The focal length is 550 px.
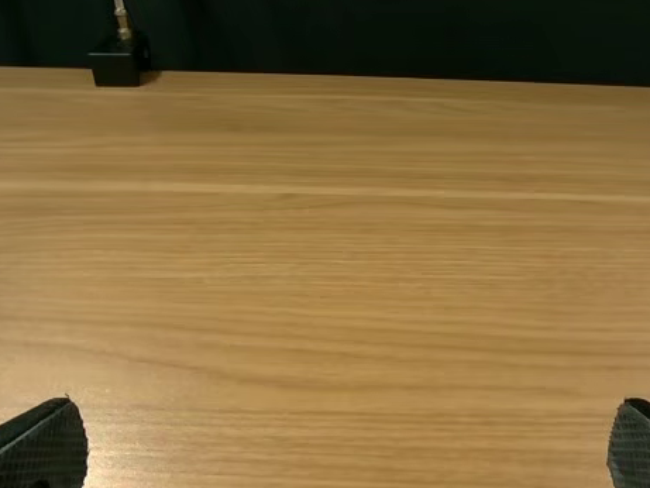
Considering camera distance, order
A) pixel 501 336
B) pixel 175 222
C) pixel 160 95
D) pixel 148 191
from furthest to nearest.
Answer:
pixel 160 95
pixel 148 191
pixel 175 222
pixel 501 336

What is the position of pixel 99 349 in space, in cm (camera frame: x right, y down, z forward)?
(-11.9, 5.5, 29.4)

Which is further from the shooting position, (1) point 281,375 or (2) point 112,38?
(2) point 112,38

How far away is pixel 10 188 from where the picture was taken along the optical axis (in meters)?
0.416

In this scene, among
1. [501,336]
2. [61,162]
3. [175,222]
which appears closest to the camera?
[501,336]

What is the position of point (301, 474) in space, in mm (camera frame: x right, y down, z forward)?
(-10, 100, 239)

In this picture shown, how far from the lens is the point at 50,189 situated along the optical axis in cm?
41.5

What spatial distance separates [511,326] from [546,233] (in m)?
0.100

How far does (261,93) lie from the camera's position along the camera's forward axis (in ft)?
1.819

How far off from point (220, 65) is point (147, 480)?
1.917ft

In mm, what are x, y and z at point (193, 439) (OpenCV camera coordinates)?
(-59, 89, 252)

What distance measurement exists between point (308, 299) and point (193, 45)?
50.0 centimetres

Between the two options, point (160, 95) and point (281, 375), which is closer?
point (281, 375)

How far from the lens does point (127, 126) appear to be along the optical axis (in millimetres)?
496

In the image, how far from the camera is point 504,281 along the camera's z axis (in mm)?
337

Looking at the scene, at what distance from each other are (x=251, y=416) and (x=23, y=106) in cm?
42.4

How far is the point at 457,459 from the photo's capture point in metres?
0.244

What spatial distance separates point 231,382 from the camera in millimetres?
277

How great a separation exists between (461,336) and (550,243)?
4.49 inches

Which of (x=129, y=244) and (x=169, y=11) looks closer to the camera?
(x=129, y=244)

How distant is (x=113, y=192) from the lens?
41.2 centimetres

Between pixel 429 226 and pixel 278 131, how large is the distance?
7.13 inches

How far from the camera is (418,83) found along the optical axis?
581 mm
